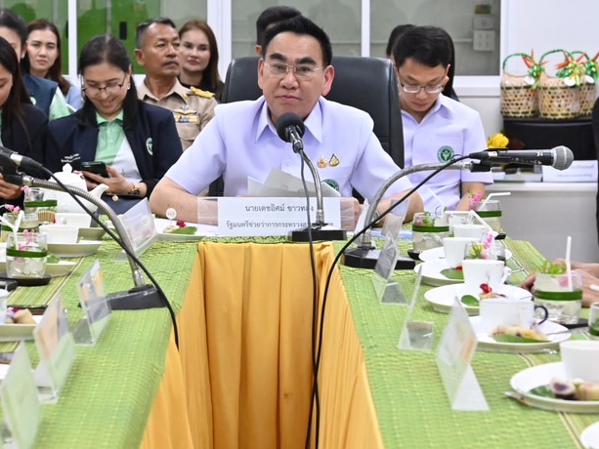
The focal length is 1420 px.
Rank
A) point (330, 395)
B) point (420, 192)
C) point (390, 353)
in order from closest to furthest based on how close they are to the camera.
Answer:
point (390, 353), point (330, 395), point (420, 192)

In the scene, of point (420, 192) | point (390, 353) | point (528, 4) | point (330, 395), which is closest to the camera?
point (390, 353)

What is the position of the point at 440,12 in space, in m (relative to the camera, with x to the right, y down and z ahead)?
(0.79, -1.19, 7.93)

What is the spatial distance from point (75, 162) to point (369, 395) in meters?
2.87

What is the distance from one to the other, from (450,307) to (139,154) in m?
2.51

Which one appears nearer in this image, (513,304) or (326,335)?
(513,304)

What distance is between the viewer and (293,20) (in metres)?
3.85

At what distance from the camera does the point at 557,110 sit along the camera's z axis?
7197 mm

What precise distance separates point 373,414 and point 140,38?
4515 millimetres

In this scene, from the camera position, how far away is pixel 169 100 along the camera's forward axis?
220 inches

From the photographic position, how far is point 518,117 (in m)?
7.35

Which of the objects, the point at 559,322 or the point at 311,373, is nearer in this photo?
the point at 559,322

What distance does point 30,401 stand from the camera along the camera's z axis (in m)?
1.72

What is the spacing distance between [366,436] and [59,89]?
482 centimetres

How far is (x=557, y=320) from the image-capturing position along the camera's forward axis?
2.43 metres

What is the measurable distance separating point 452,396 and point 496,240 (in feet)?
4.66

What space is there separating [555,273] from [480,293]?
5.4 inches

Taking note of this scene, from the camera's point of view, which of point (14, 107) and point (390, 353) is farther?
point (14, 107)

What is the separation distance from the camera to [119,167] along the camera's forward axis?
486cm

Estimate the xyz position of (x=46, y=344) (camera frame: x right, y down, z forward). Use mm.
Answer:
(-345, 163, 1940)

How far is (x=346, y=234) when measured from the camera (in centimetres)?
347

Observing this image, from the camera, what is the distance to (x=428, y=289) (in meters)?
2.80

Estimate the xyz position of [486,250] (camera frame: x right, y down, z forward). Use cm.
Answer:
(39, 5, 296)
